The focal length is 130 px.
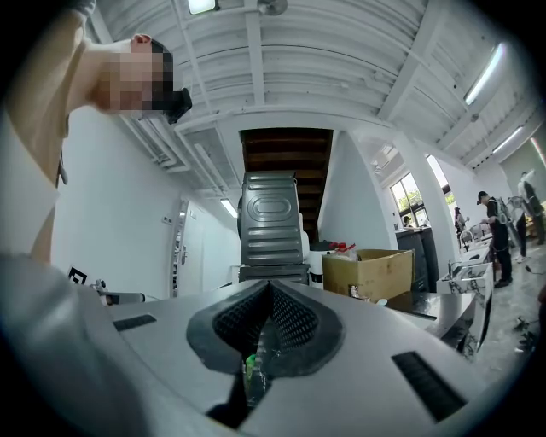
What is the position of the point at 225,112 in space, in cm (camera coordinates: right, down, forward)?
(-49.7, -114.6, 113.3)

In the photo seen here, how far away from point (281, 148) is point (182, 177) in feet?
6.713

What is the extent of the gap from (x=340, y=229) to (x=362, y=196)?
650 millimetres

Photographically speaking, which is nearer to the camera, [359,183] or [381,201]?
[381,201]

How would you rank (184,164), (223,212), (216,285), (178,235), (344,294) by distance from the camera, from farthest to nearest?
(223,212) → (216,285) → (178,235) → (184,164) → (344,294)

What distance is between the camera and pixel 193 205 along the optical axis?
8.118ft

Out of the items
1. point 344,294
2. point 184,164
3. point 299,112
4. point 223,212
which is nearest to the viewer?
point 344,294

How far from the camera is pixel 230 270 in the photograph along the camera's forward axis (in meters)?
4.531

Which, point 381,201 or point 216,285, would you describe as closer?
point 381,201

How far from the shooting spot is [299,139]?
1.606 m

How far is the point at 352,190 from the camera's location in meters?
1.451

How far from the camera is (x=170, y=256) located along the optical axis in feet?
6.121

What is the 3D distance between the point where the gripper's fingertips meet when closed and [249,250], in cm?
88.9

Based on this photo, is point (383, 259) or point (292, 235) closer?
point (383, 259)

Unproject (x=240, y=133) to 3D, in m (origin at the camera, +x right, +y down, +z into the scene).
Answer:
(-0.404, -1.088, 1.477)

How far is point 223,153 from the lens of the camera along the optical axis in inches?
79.08

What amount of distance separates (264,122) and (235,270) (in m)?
4.692

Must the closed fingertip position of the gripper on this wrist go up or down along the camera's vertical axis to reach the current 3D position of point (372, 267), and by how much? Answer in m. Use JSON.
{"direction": "down", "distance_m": 0.248}

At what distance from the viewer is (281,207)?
1066mm

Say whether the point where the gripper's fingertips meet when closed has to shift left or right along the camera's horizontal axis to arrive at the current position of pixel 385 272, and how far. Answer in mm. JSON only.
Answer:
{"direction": "right", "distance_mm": 722}

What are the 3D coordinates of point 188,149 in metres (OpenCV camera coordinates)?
(-1.143, -0.942, 1.496)

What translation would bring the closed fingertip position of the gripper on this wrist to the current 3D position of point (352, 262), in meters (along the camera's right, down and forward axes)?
(0.510, 0.225, 0.593)

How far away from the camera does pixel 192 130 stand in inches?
52.02

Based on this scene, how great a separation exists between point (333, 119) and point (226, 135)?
1356 mm

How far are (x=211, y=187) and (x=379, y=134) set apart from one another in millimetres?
3157

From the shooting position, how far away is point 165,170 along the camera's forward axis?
5.821 feet

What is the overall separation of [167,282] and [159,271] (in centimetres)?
26.3
